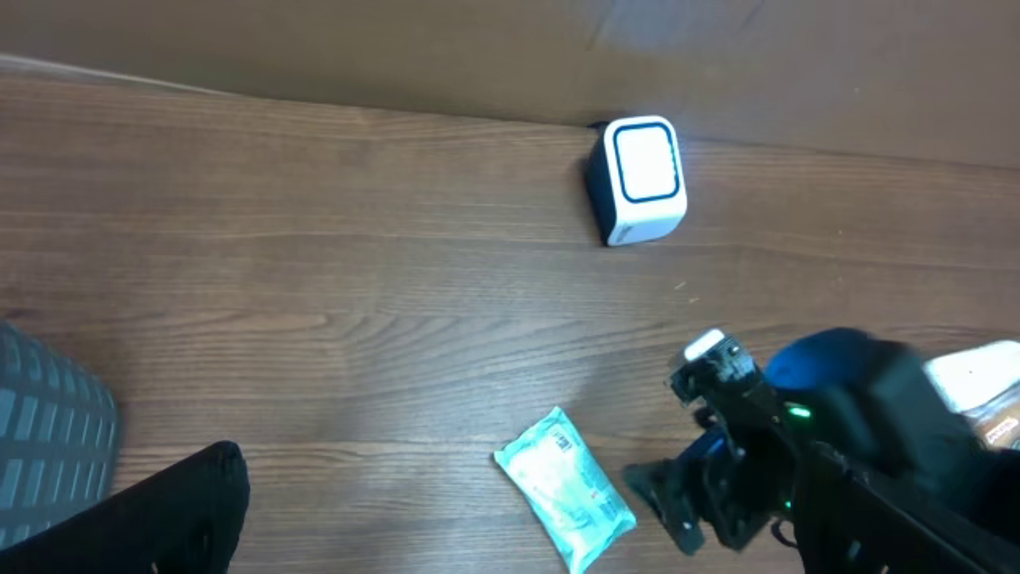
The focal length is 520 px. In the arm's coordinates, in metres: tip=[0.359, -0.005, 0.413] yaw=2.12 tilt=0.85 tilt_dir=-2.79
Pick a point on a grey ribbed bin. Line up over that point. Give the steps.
Grey ribbed bin: pixel (58, 407)
Where the gripper would land: (410, 484)
Gap right in the picture ≈ -0.241 m
Gap up in the picture ≈ 0.043 m
Picture right, in the arm's axes = (cos(yaw), sin(yaw)) = (cos(2.12), sin(2.12)) = (-0.522, 0.853)
Picture up, in the arm's axes = (-sin(yaw), cos(yaw)) = (-0.853, -0.522)
Move = gap right × picture right + gap up × picture up = -0.241 × (-0.522, 0.853) + 0.043 × (-0.853, -0.522) = (0.089, -0.228) m
New position = tip + move = (0.359, -0.005) + (0.089, -0.228) = (0.448, -0.233) m
Length of the move = √(0.089² + (-0.228)²) = 0.245 m
Lined up before the move (within 0.02 m)? 0.245 ≥ 0.02, so no
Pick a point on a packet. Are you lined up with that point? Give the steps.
Packet: pixel (547, 461)
Where the gripper would land: (410, 484)
Gap right in the picture ≈ 0.130 m
Gap up in the picture ≈ 0.024 m
Picture right, in the arm's axes = (cos(yaw), sin(yaw)) = (cos(2.12), sin(2.12)) = (-0.522, 0.853)
Picture up, in the arm's axes = (-sin(yaw), cos(yaw)) = (-0.853, -0.522)
Move = gap right × picture right + gap up × picture up = 0.130 × (-0.522, 0.853) + 0.024 × (-0.853, -0.522) = (-0.088, 0.098) m
New position = tip + move = (0.359, -0.005) + (-0.088, 0.098) = (0.271, 0.093) m
Length of the move = √((-0.088)² + 0.098²) = 0.132 m
Lined up (within 0.02 m)? 0.132 ≥ 0.02, so no
